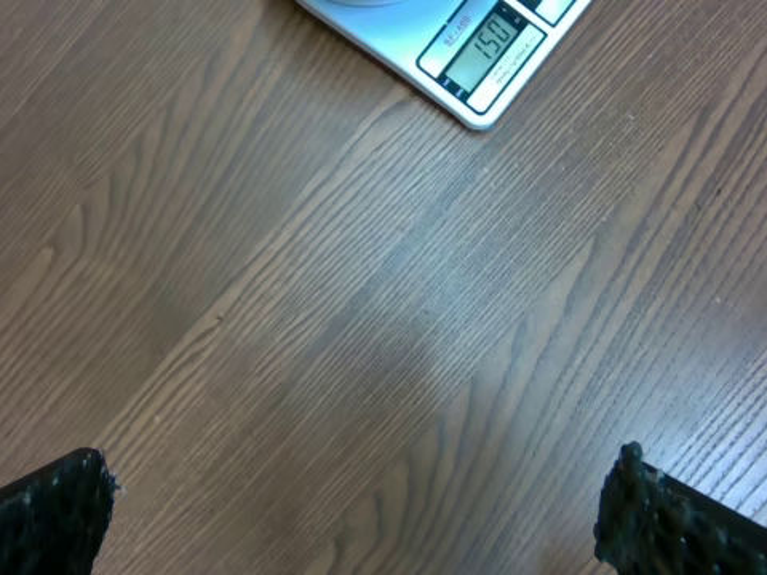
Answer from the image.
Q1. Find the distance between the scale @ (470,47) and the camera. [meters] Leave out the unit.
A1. 0.328

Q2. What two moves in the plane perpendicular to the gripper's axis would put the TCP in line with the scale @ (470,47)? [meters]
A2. right by 0.071 / up by 0.066

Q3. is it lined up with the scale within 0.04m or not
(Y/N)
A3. N

